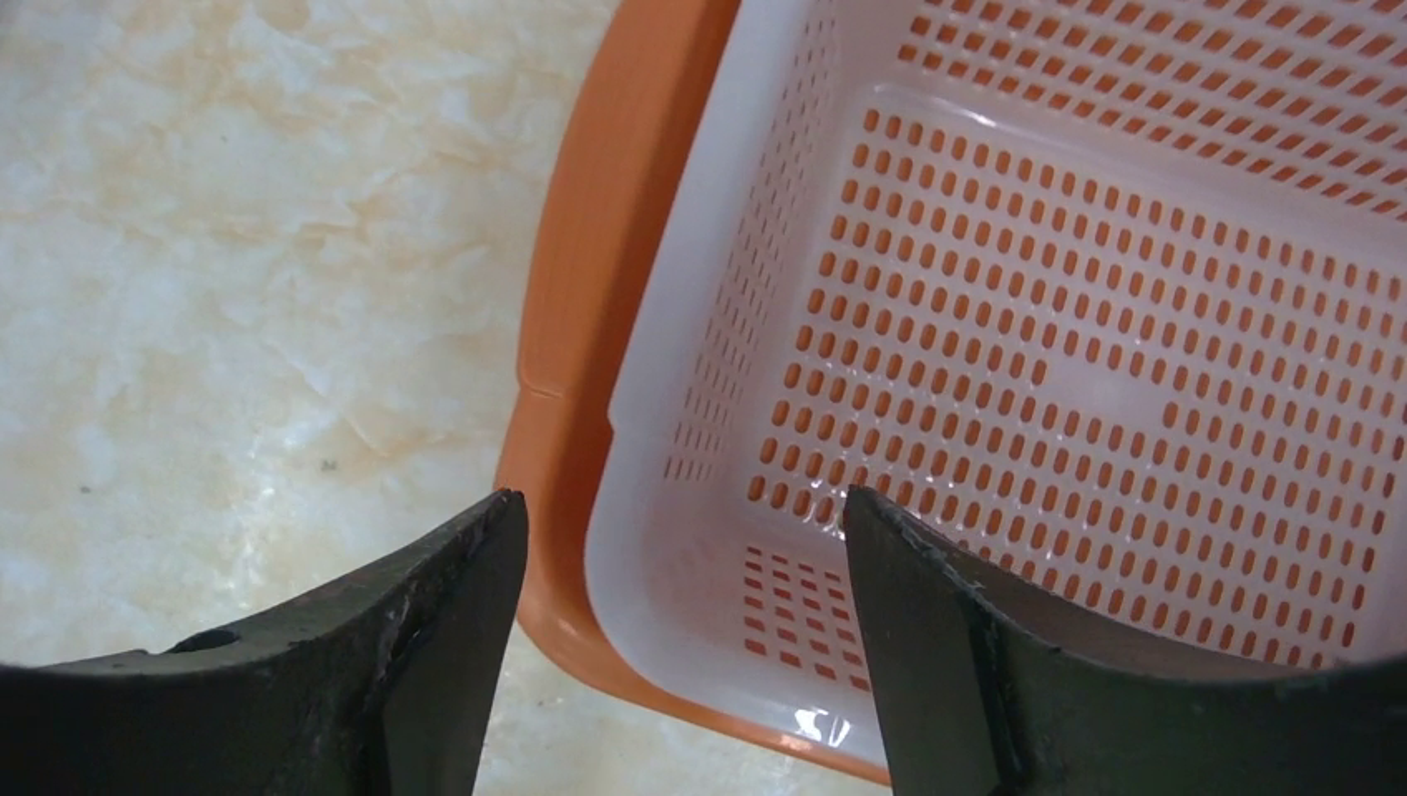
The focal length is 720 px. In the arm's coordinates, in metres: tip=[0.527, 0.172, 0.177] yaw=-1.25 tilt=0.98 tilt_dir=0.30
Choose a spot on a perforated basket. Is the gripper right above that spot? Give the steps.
Perforated basket: at (1022, 305)
Going straight down, the gripper lands at: (683, 495)
Offset right in the image ≈ 0.140 m
Offset up in the image ≈ 0.076 m
Image right, in the arm's axes = (cos(yaw), sin(yaw)) = (cos(-1.25), sin(-1.25)) = (0.315, -0.949)
Image up, in the arm's axes = (-sin(yaw), cos(yaw)) = (0.949, 0.315)
Move = offset right * image right + offset up * image up = 0.140 * (0.315, -0.949) + 0.076 * (0.949, 0.315) = (0.116, -0.109) m
Goal = tip + move = (0.527, 0.172) + (0.116, -0.109) = (0.643, 0.063) m
Length of the move = sqrt(0.116^2 + (-0.109)^2) = 0.159 m
Lined up (within 0.02 m)? 0.159 >= 0.02, so no
